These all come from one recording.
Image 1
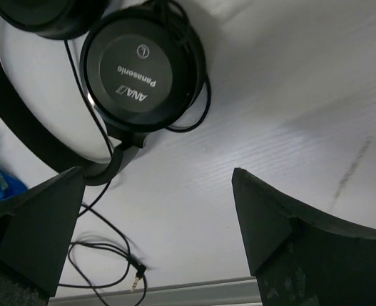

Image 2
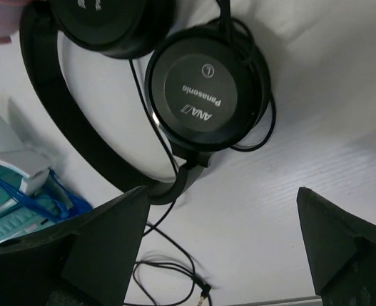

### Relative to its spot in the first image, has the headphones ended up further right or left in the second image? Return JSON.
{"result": "right"}

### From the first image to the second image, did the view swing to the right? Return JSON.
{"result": "no"}

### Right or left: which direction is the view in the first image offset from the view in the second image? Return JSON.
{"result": "right"}

